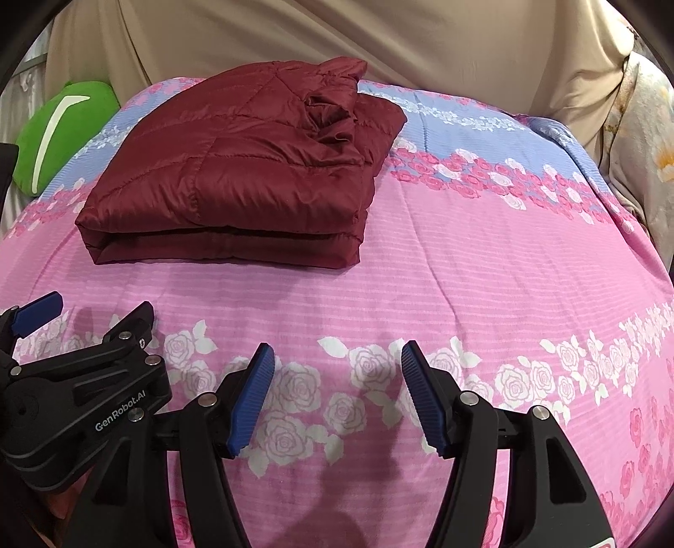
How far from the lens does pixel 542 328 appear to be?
0.472 feet

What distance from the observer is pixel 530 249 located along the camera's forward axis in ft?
0.656

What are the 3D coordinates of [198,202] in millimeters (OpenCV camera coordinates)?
(-76, -43, 122)

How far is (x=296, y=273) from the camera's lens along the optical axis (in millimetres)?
161

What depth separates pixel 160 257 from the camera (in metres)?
0.154

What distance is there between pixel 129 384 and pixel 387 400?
0.374 feet

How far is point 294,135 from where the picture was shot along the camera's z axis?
146 mm

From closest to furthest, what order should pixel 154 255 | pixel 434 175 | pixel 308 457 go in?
pixel 308 457
pixel 154 255
pixel 434 175

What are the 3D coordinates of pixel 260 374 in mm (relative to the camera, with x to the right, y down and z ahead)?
(-32, 38, 98)

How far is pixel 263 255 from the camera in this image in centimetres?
15.4

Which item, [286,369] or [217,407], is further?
[286,369]

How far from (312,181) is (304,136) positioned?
1.81 inches

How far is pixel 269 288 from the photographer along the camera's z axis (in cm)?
15.4

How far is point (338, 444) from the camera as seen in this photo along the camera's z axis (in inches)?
4.00

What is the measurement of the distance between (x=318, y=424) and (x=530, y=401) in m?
0.125

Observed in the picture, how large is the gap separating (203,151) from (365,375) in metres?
0.162

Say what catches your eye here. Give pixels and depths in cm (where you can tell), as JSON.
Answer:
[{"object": "flowered cloth", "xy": [649, 139]}, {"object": "jacket", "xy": [239, 177], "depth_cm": 12.4}]

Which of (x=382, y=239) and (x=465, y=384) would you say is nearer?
(x=465, y=384)
